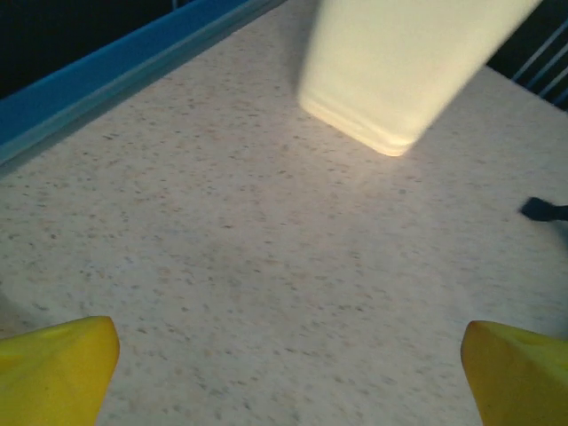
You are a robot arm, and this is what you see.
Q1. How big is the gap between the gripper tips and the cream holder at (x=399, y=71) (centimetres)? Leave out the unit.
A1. 21.6

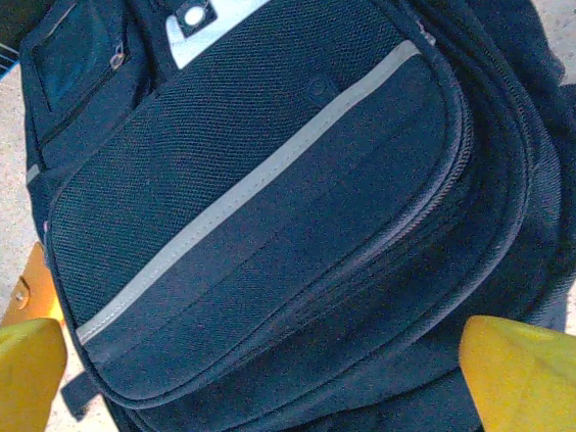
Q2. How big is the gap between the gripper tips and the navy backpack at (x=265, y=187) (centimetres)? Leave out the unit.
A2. 9.9

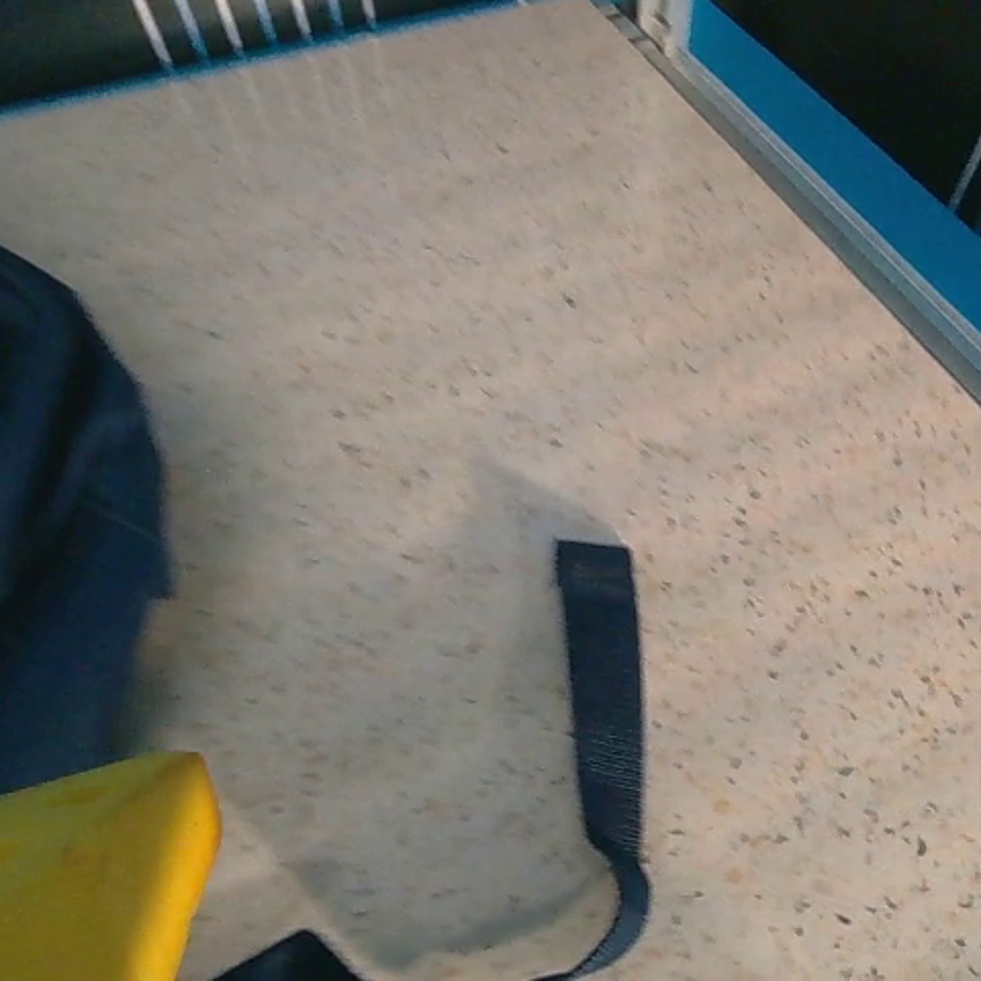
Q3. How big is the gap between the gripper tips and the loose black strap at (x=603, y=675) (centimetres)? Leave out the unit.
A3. 13.7

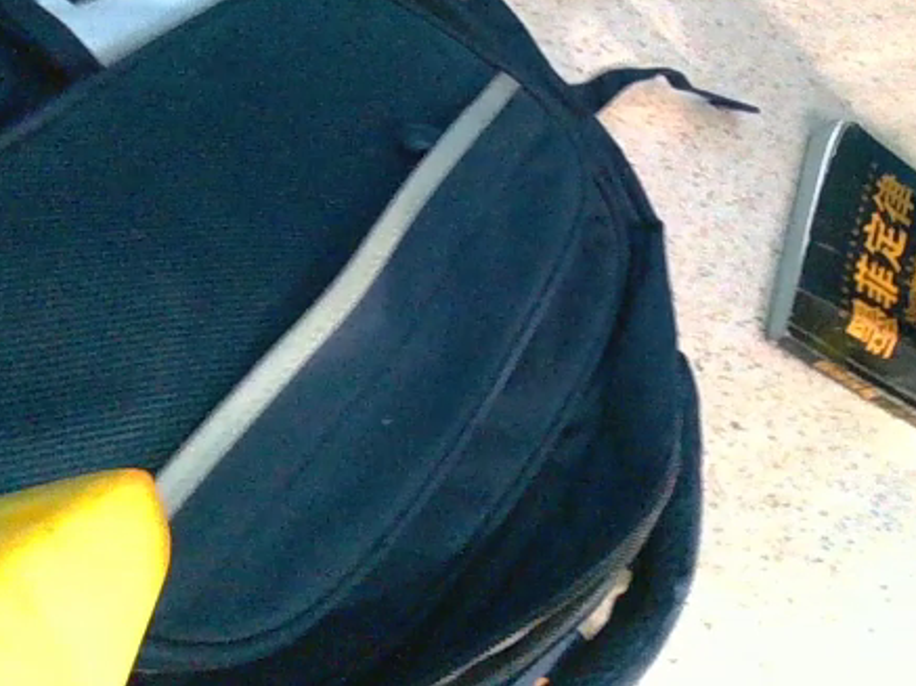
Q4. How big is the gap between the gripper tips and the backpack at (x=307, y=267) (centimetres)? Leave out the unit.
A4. 18.3

